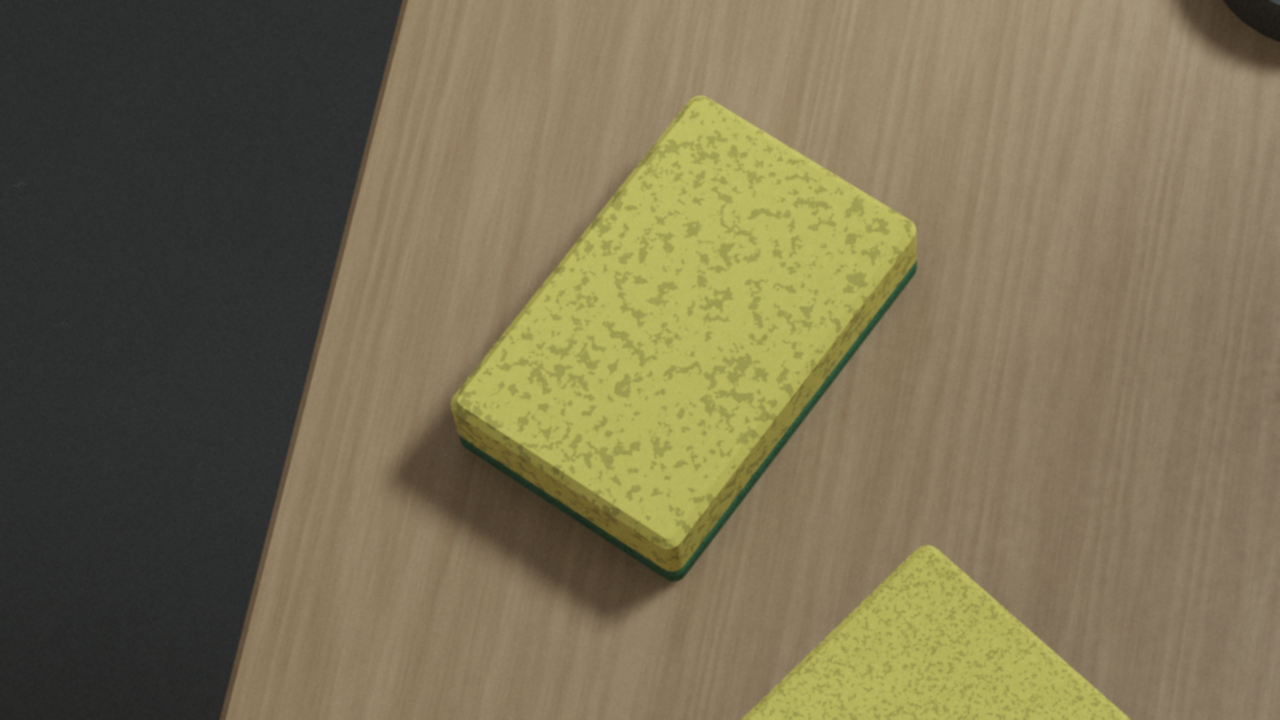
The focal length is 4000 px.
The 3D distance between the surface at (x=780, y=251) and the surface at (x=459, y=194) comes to 3.8 in.
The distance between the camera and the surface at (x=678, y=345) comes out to 40.0 in.
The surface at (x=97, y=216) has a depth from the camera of 80.7 in.
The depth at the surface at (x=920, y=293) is 41.2 in.
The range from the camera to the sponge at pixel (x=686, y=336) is 40.0 in.
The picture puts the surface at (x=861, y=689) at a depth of 37.7 in.
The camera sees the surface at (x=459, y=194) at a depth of 42.0 in.
